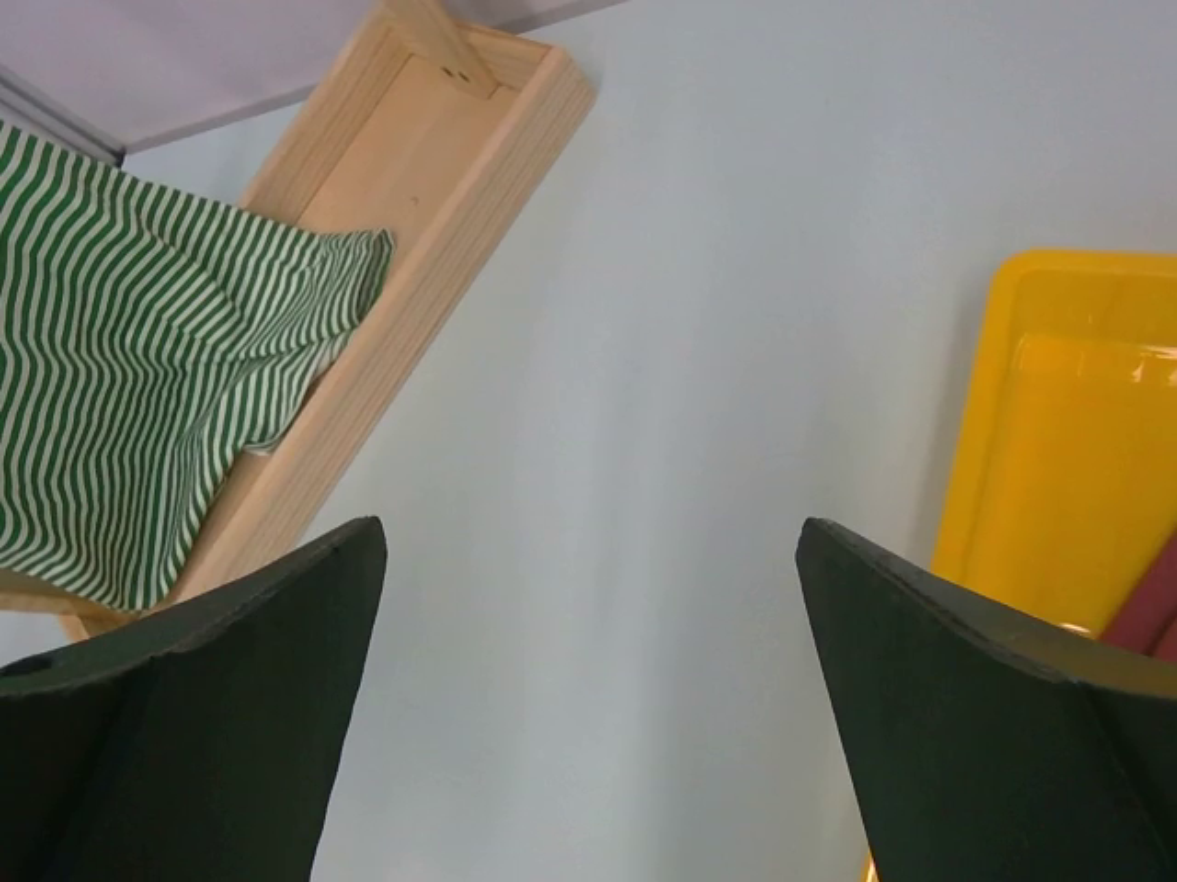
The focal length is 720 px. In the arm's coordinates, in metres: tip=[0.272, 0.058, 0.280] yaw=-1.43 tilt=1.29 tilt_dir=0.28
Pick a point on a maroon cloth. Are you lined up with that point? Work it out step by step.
Maroon cloth: pixel (1142, 625)
Where the gripper would land if it went straight down: (808, 644)
Error right in the image ≈ 0.145 m
Error up in the image ≈ 0.001 m
Image right, in the arm's axes = (cos(yaw), sin(yaw)) = (cos(-1.43), sin(-1.43)) = (0.140, -0.990)
Image up, in the arm's axes = (-sin(yaw), cos(yaw)) = (0.990, 0.140)
Move = error right * image right + error up * image up = 0.145 * (0.140, -0.990) + 0.001 * (0.990, 0.140) = (0.021, -0.143) m
Goal = tip + move = (0.272, 0.058) + (0.021, -0.143) = (0.293, -0.085) m
Distance to move = sqrt(0.021^2 + (-0.143)^2) = 0.145 m
Lined up (within 0.02 m)? 0.145 >= 0.02, so no
